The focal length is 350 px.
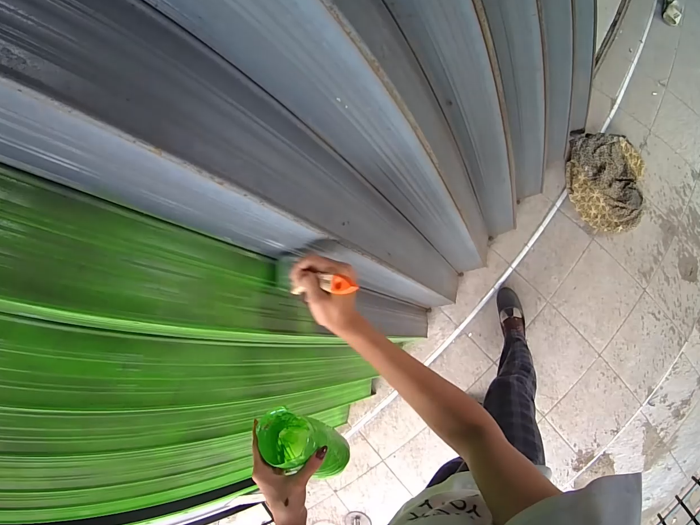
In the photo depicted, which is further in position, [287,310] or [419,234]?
[419,234]

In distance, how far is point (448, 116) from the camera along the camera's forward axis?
1.789ft

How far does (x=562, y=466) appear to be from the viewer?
0.952m

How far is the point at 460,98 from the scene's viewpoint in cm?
50.5

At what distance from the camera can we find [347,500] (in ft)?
4.063

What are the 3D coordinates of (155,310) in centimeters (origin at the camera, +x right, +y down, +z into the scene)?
(-20.6, 5.3, 33.0)

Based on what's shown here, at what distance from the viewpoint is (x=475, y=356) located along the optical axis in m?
1.199

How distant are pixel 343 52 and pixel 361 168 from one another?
0.765 feet

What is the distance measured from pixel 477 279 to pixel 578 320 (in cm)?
43.2

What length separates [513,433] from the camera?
21.14 inches

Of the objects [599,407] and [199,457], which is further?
[599,407]

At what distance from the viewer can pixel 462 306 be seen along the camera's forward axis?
124.8cm

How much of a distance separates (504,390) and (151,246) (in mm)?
742

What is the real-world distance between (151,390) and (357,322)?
30.5 centimetres

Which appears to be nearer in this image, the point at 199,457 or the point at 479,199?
the point at 199,457

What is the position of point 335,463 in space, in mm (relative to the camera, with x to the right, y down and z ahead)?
(-11, 282, 433)

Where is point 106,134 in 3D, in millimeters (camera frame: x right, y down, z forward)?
(-163, -88, 183)

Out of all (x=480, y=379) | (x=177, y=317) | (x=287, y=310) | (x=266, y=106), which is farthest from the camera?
(x=480, y=379)

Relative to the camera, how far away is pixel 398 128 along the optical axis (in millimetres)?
404

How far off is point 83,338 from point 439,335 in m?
1.163

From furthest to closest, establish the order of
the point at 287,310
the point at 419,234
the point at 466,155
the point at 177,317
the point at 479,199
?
the point at 479,199 > the point at 419,234 > the point at 466,155 > the point at 287,310 > the point at 177,317

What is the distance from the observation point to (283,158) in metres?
0.349

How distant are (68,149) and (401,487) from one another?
1.454m
